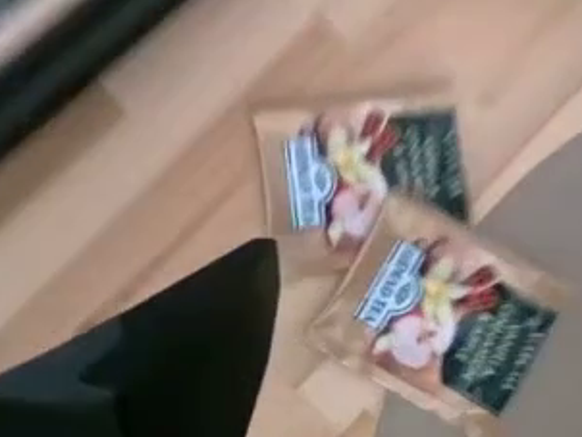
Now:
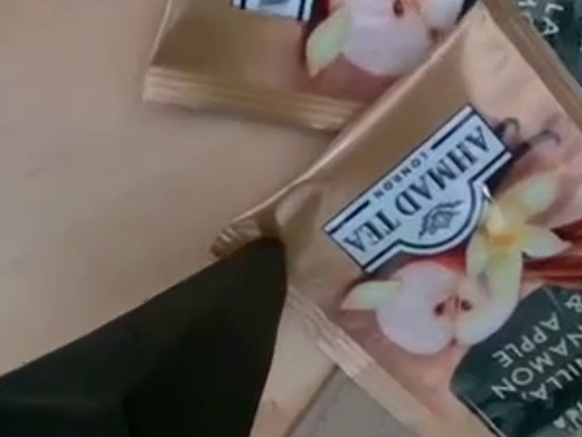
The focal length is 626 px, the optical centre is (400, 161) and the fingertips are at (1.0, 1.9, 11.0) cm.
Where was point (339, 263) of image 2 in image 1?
[365, 330]
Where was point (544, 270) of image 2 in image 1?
[464, 304]
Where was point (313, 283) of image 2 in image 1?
[355, 345]
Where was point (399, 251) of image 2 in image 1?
[391, 315]
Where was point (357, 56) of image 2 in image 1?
[348, 233]
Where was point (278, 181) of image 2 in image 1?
[326, 299]
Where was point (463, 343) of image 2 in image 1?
[438, 354]
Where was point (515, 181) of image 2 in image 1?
[431, 266]
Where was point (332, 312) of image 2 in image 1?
[369, 358]
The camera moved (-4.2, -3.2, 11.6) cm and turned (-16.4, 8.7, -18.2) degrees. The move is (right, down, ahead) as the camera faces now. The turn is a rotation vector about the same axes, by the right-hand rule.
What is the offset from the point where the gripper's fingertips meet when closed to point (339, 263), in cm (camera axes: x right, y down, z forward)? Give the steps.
Same point in image 1: (365, 330)
Lens distortion: small
Without the rotation = (365, 330) rotated by (16.4, -8.7, 18.2) degrees = (249, 117)
Disparity in y = 117 − 263 = -146 px
Pixels from centre = 117 − 161 = -44 px
Depth = (focal length × move down − pixels from centre × move ahead) ÷ disparity = (626 × (-3.2) − (-44) × 11.6) ÷ (-146) = (-2003.2 − (-510.4)) ÷ (-146) = -1492.8 ÷ (-146) = 10.2 cm
Right of the camera = (x − centre x) × depth ÷ focal length = (339 − 400) × 10.2 ÷ 626 = -1.0 cm
Down from the camera = (y − centre y) × depth ÷ focal length = (263 − 161) × 10.2 ÷ 626 = 1.7 cm
From the fingertips = (right, down, depth) − fingertips = (-1.0, 1.7, 10.2) − (1.0, 1.9, 11.0) = (-2.0, -0.2, -0.8) cm
Would the fingertips close on that exact spot? maybe
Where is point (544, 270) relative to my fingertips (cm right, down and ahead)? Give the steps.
Same point in image 1: (464, 304)
Lens distortion: small
Without the rotation = (464, 304) rotated by (16.4, -8.7, 18.2) degrees = (351, 122)
Disparity in x = 351 − 544 = -193 px
Pixels from centre = 351 − 400 = -49 px
Depth = (focal length × move right − pixels from centre × move ahead) ÷ disparity = (626 × (-4.2) − (-49) × 11.6) ÷ (-193) = (-2629.2 − (-568.4)) ÷ (-193) = -2060.8 ÷ (-193) = 10.7 cm
Right of the camera = (x − centre x) × depth ÷ focal length = (544 − 400) × 10.7 ÷ 626 = 2.5 cm
Down from the camera = (y − centre y) × depth ÷ focal length = (270 − 161) × 10.7 ÷ 626 = 1.9 cm
From the fingertips = (right, down, depth) − fingertips = (2.5, 1.9, 10.7) − (1.0, 1.9, 11.0) = (1.5, 0.0, -0.3) cm
Would the fingertips close on that exact spot? yes
